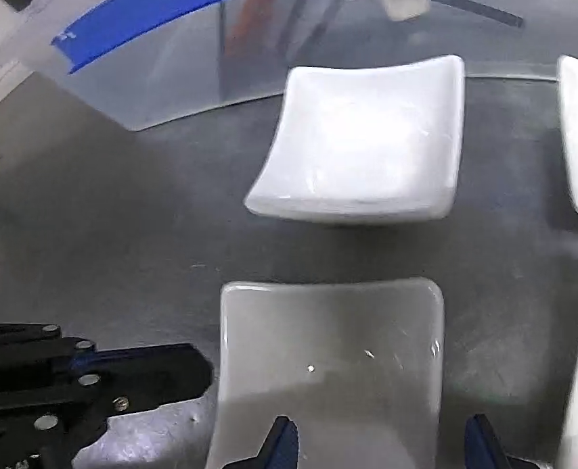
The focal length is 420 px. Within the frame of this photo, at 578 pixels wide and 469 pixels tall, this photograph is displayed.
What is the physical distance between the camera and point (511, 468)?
0.073m

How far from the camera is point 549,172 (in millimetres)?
165

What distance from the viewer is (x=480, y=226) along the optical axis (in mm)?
170

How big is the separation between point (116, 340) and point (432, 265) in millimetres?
193

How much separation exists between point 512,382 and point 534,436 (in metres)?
0.024

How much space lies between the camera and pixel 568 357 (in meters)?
0.130

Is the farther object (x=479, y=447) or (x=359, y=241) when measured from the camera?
(x=359, y=241)

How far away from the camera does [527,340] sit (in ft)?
0.463

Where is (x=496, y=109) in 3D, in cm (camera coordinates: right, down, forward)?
(10.1, -6.9, 18.9)

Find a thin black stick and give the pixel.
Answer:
(479, 9)

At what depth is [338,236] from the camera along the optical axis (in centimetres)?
19.9

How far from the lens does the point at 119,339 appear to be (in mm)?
242

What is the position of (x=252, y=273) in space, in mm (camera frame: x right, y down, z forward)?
(-19, 19, 213)

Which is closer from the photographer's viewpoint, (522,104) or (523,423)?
(523,423)

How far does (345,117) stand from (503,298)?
11.8 centimetres

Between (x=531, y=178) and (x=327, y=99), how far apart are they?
0.111 m

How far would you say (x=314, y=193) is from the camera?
0.640 ft

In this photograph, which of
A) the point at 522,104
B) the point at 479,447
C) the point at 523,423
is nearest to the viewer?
the point at 479,447
